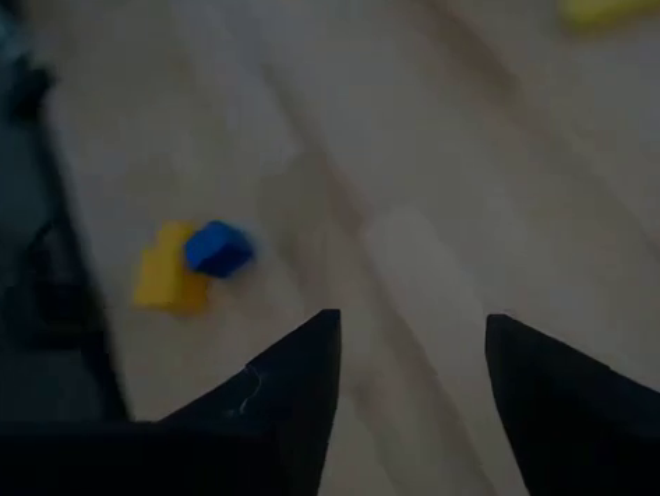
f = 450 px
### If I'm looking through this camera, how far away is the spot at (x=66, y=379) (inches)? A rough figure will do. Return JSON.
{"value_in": 14}

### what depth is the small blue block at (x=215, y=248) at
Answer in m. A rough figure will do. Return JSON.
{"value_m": 0.29}

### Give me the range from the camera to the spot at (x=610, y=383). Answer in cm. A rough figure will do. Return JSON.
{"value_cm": 7}

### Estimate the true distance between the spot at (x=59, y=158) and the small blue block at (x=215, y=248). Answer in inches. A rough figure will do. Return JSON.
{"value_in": 9}

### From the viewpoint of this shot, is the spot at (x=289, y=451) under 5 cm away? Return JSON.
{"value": false}

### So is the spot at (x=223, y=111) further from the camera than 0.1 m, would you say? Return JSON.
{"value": true}

